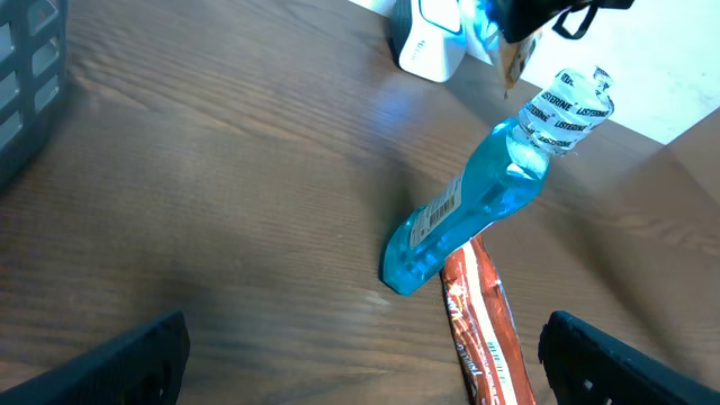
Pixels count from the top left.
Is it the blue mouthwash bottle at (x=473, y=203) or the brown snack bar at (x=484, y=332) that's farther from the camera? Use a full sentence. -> Given the blue mouthwash bottle at (x=473, y=203) and the brown snack bar at (x=484, y=332), the farther one from the lens is the brown snack bar.
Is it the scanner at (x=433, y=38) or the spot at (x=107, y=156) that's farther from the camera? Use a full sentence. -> Given the scanner at (x=433, y=38) and the spot at (x=107, y=156), the farther one from the lens is the scanner at (x=433, y=38).
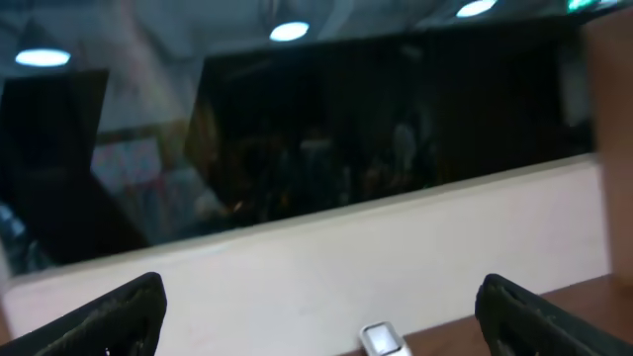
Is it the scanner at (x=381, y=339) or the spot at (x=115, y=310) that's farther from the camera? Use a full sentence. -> Given the scanner at (x=381, y=339) and the spot at (x=115, y=310), the farther one from the lens is the scanner at (x=381, y=339).
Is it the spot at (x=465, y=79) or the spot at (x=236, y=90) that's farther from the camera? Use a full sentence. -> Given the spot at (x=465, y=79) and the spot at (x=236, y=90), the farther one from the lens is the spot at (x=465, y=79).
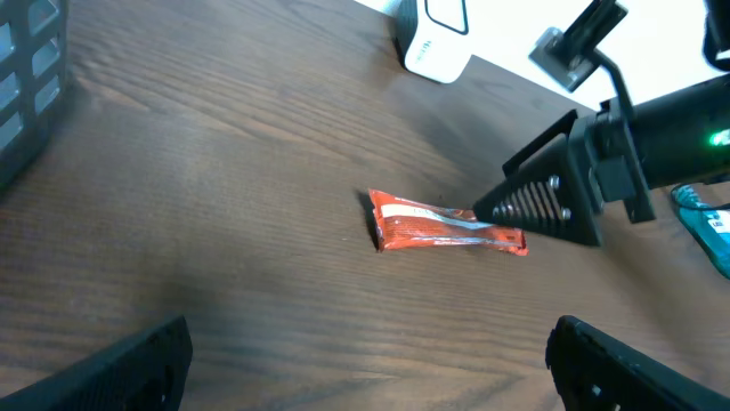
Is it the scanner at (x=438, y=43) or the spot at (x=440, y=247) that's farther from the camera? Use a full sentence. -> Given the scanner at (x=438, y=43) and the spot at (x=440, y=247), the farther one from the lens is the scanner at (x=438, y=43).
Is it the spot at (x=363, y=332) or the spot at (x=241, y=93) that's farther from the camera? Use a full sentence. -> Given the spot at (x=363, y=332) and the spot at (x=241, y=93), the farther one from the lens is the spot at (x=241, y=93).
